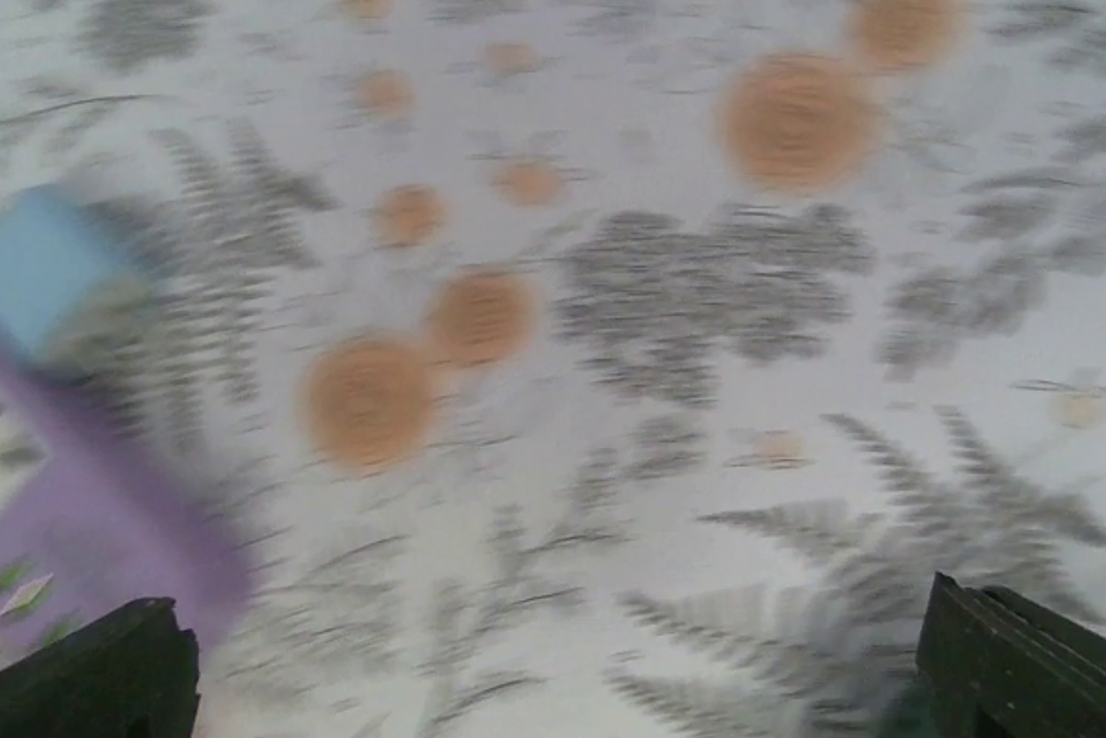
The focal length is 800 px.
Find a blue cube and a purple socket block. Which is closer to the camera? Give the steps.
Blue cube: at (49, 281), depth ≈ 22.9 cm
Purple socket block: at (99, 528), depth ≈ 20.6 cm
Depths: 20.6 < 22.9
Closer to the camera: purple socket block
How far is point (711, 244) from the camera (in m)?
0.22
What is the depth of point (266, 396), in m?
0.24
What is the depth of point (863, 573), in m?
0.20
